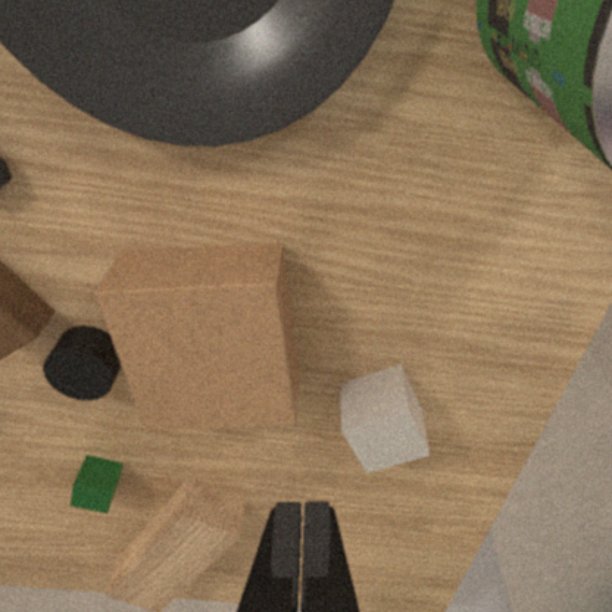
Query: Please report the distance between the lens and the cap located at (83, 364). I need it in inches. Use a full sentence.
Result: The z-distance from the camera to the cap located at (83, 364) is 11.1 in.
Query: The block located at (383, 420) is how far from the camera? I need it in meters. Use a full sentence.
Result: From where the picture was taken, the block located at (383, 420) is about 0.276 m away.
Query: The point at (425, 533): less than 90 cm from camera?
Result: Yep.
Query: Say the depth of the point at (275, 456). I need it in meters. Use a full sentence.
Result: Measured from the camera, the point at (275, 456) is 0.345 m away.
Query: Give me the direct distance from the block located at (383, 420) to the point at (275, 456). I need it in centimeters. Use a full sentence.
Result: The Euclidean distance from the block located at (383, 420) to the point at (275, 456) measures 9.8 cm.
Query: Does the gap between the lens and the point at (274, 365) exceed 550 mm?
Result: Nope.
